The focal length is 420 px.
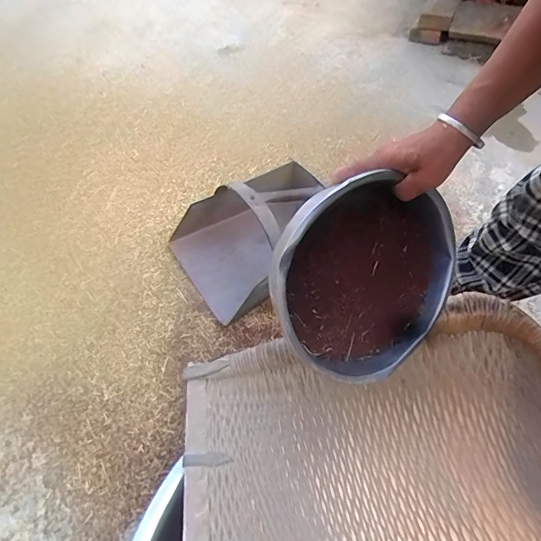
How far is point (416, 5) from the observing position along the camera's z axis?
5.732 ft

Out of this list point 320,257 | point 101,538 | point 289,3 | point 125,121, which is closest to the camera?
point 320,257

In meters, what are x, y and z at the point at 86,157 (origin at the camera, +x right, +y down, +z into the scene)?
(-0.579, -0.357, 1.324)

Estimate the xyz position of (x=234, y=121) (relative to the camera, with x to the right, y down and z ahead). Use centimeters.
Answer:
(-12.0, -49.9, 140.5)

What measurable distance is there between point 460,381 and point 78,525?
28.08 inches

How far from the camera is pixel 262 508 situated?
22.21 inches

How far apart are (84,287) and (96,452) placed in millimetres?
397

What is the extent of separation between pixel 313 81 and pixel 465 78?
0.528 m

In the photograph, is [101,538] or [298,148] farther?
[298,148]

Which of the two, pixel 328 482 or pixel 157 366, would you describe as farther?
pixel 157 366

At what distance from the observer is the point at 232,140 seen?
1.349m

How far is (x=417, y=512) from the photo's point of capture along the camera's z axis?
21.96 inches

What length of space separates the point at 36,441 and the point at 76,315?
0.280 meters

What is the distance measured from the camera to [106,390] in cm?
91.2

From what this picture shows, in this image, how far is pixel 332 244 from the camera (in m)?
0.498

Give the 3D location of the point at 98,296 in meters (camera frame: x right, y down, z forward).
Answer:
(-0.421, 0.061, 1.038)

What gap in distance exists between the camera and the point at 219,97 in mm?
1467

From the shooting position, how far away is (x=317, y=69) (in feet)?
5.106

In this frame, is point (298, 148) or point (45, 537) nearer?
point (45, 537)

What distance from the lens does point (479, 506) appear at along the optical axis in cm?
56.1

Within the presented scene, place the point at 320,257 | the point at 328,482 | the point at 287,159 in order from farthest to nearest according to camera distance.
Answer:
the point at 287,159, the point at 328,482, the point at 320,257

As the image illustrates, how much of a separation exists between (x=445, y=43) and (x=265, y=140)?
813mm

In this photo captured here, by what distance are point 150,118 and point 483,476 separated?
1.351 meters
